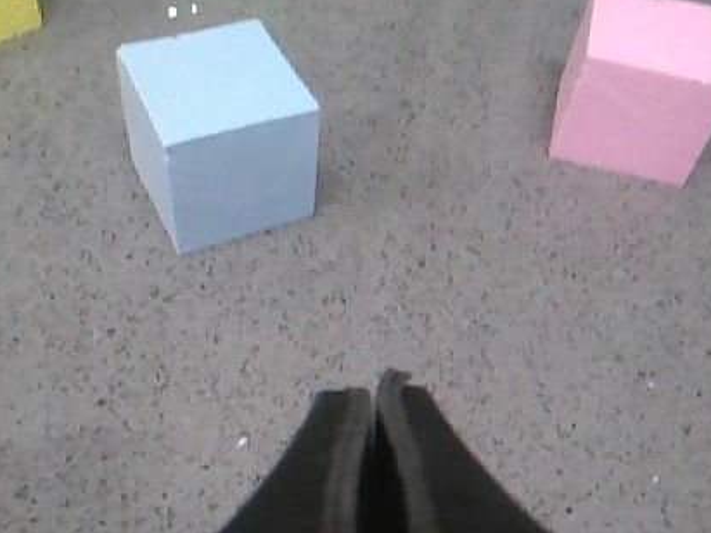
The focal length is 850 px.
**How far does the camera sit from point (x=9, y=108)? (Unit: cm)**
38.3cm.

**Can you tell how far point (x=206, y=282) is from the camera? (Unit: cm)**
33.0cm.

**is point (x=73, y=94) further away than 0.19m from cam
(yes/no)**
Yes.

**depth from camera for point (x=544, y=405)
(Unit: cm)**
30.7cm.

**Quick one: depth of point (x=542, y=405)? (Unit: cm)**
30.7cm.

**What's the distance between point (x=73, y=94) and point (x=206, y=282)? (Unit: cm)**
12.8cm.

